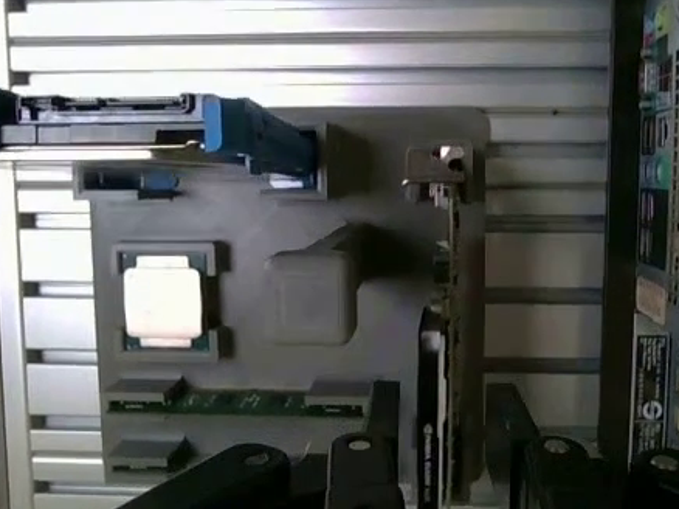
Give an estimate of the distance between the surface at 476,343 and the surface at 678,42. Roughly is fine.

178 mm

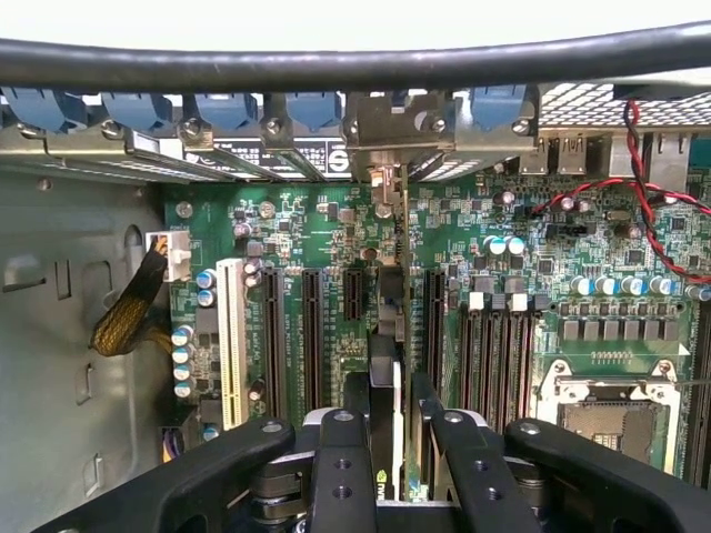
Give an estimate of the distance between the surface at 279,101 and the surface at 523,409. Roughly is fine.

198 mm

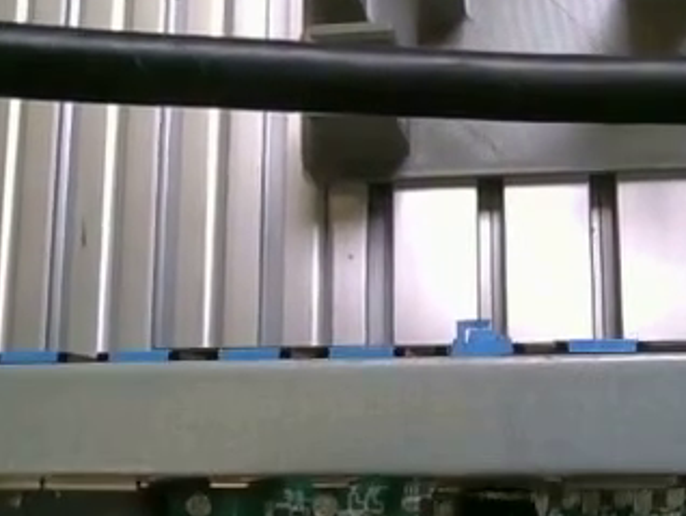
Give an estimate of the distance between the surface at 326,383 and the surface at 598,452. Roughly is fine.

39 mm

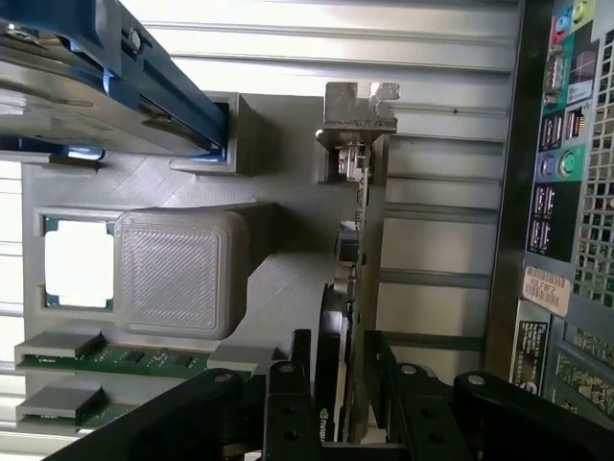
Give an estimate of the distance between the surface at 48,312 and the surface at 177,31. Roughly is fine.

183 mm

